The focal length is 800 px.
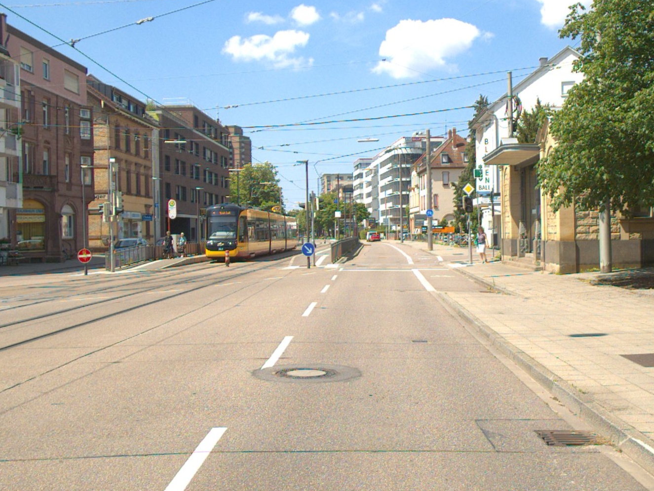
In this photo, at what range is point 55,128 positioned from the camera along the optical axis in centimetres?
5906

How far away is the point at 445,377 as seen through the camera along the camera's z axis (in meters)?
8.71

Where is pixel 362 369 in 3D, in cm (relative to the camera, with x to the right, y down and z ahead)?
(41, 137, 924)

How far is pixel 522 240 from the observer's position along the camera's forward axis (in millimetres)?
33060

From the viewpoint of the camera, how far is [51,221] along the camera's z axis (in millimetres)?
54213

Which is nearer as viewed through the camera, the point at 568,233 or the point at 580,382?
the point at 580,382

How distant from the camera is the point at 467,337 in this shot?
1214cm

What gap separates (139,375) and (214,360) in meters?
1.18

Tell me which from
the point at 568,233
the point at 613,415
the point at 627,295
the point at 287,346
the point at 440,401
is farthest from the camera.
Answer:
the point at 568,233

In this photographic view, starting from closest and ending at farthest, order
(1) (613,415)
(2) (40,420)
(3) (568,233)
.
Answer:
1. (1) (613,415)
2. (2) (40,420)
3. (3) (568,233)

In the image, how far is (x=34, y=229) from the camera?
178ft

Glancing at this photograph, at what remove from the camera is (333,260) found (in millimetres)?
40650

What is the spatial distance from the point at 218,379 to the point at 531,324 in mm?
5998

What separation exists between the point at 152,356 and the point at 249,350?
126cm

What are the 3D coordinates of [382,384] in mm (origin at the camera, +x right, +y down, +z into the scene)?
(583, 1385, 8332)

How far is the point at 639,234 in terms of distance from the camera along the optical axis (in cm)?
2550

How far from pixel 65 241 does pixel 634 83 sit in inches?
1962

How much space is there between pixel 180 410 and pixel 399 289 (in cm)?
1572

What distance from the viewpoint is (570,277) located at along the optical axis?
77.8ft

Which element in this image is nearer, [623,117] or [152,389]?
[152,389]

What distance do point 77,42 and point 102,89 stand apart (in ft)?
191

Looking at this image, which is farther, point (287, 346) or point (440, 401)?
point (287, 346)

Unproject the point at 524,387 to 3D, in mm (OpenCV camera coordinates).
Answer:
(2033, 1393, 8105)
